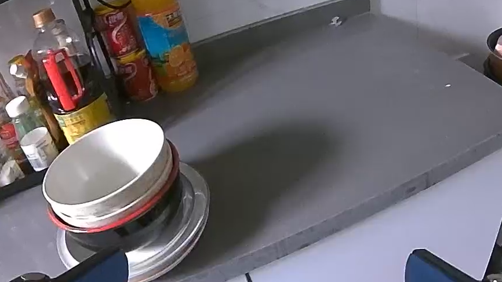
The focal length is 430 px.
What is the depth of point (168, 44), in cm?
74.8
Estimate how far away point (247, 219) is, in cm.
52.4
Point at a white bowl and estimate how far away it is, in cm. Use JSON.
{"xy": [115, 163], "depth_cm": 51.7}
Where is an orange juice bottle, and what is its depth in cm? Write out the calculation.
Pixel: (157, 11)
Edge pixels: (137, 24), (180, 11)
Apparent span = sqrt((180 - 137)^2 + (24 - 11)^2) = 45 px
Actual span ≈ 8.0 cm
Distance from the camera = focal length * actual span / apparent span = 430 * 8.0 / 45 = 76.4 cm
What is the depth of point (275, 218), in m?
0.516
